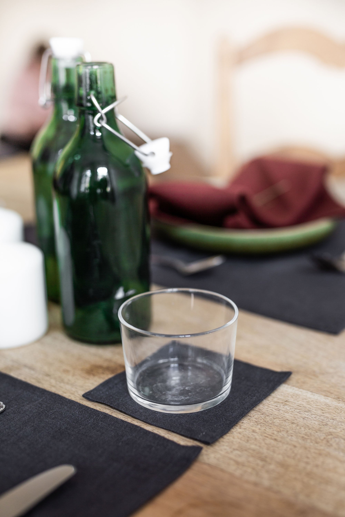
**Please work out how wide the clear drinking glass is.**
about 0.085 m

**Which is closer: the silver fork at pixel (189, 265), the metal wire bail clasp at pixel (143, 152)?**
the metal wire bail clasp

**Compute the real length of the metal wire bail clasp at pixel (143, 152).**
about 0.087 m

**Hey, how wide's the green glass bottle at pixel (99, 217)?**
about 0.074 m

**What's the spatial distance between the green glass bottle at pixel (99, 217) and the metal wire bail clasp at pixel (143, 152)?**
about 0.064 m

**The clear drinking glass at pixel (178, 348) is how far from the silver fork at pixel (189, 265)?**
about 0.222 m

**How long does the green ceramic plate measure from end to end?**
about 0.192 m

